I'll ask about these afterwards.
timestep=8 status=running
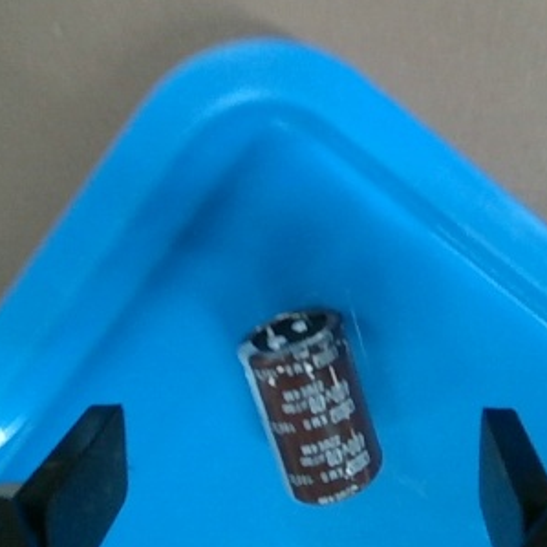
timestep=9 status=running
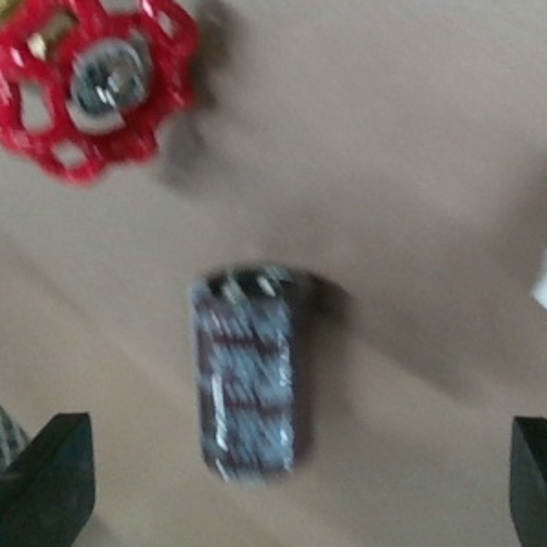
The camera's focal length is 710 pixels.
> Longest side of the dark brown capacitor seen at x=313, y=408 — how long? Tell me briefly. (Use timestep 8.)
53 mm, roughly.
